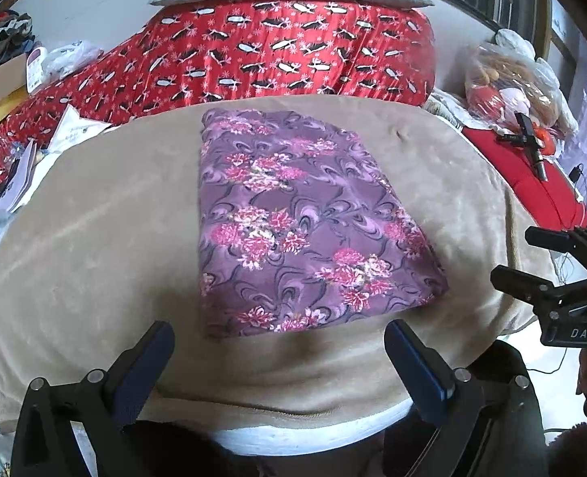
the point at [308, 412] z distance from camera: 17 centimetres
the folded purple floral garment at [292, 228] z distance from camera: 23 centimetres
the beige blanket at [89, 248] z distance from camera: 23 centimetres
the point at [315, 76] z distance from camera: 53 centimetres
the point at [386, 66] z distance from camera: 52 centimetres
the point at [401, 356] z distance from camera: 9 centimetres
